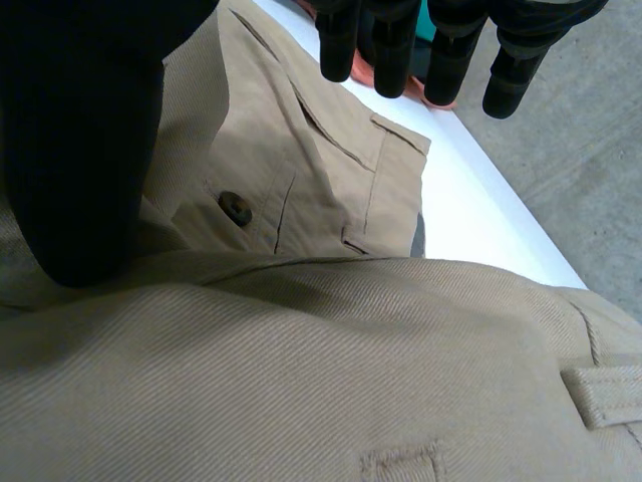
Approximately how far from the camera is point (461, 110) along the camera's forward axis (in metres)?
0.764

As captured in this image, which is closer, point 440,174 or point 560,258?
point 440,174

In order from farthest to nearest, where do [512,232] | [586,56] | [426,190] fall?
1. [586,56]
2. [512,232]
3. [426,190]

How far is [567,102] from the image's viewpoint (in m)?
0.635

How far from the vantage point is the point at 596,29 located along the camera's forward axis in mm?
610

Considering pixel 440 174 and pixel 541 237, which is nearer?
pixel 440 174

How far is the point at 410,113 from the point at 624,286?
1.325 feet

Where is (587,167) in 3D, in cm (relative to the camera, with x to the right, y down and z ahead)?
(42.2, -11.1, 61.3)

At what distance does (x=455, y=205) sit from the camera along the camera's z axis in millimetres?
428

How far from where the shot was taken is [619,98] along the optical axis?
0.586m

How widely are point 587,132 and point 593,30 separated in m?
0.158

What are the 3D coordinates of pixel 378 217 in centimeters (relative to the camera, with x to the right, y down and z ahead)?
(4.8, -1.6, 31.2)

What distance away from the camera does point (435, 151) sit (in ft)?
1.675

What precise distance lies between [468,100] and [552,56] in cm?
14.9

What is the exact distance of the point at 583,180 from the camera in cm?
61.5

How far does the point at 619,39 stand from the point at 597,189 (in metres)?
0.224

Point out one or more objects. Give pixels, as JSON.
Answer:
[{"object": "buttoned pocket", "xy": [236, 208]}, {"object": "tan shorts", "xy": [302, 351]}]

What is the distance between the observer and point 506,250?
0.445 m
